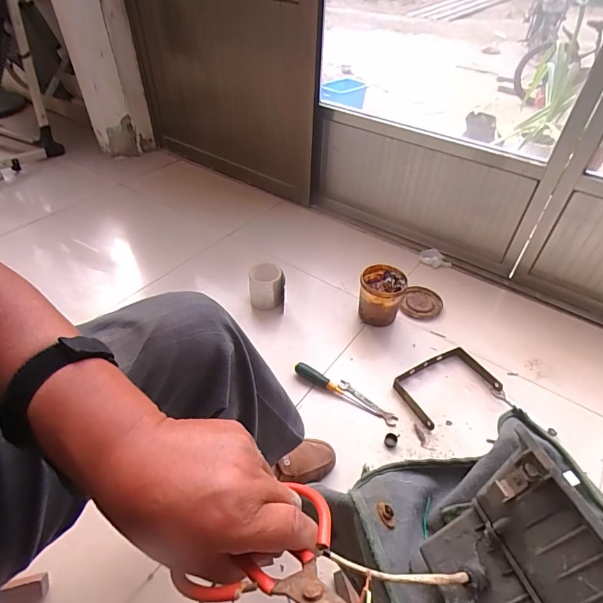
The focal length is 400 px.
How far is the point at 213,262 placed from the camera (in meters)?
1.597

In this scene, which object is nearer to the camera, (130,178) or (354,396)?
(354,396)

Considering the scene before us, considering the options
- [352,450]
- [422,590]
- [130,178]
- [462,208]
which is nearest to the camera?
[422,590]

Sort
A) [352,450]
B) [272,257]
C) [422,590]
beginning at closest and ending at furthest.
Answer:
[422,590] → [352,450] → [272,257]

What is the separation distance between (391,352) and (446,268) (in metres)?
0.405

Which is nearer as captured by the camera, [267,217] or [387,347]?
[387,347]

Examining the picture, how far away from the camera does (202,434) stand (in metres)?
0.264

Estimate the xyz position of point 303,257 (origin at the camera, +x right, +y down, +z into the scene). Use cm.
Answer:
(0.6, -16.0, 146.6)

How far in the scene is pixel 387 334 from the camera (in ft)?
3.569

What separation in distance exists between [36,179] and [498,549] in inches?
85.61

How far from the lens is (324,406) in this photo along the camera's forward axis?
0.934 meters

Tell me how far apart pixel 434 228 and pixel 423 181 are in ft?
0.637

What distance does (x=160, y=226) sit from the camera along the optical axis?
178.3 cm

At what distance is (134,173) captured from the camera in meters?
1.881

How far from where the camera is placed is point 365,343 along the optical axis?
106.9 centimetres

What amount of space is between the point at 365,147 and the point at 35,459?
120.6 centimetres

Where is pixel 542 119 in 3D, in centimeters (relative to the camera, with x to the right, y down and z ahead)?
(109.5, -82.7, 183.8)

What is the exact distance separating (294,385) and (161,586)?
1.501ft

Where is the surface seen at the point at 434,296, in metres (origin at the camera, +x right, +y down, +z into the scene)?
(0.390, -0.015, 1.181)

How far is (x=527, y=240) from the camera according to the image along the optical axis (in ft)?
3.802

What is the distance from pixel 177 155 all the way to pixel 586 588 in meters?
2.079

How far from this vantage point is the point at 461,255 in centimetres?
132.1

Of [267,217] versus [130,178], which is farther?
[130,178]
